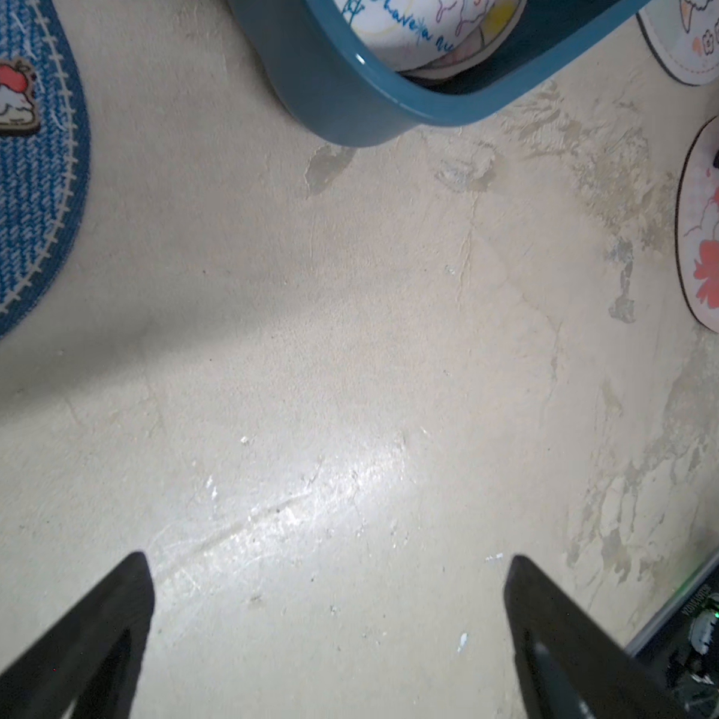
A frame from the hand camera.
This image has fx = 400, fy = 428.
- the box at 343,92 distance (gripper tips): 5.2 inches
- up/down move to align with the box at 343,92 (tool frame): up 3.9 inches
